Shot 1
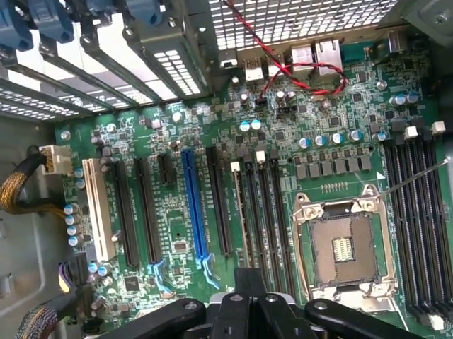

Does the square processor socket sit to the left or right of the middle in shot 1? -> right
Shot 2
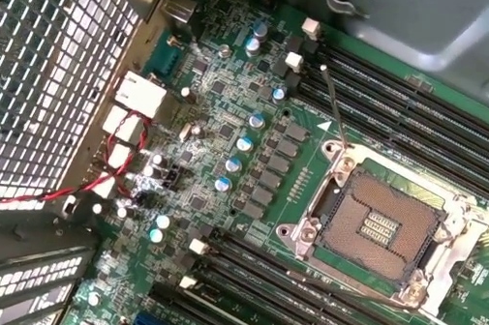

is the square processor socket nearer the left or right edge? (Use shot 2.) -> right
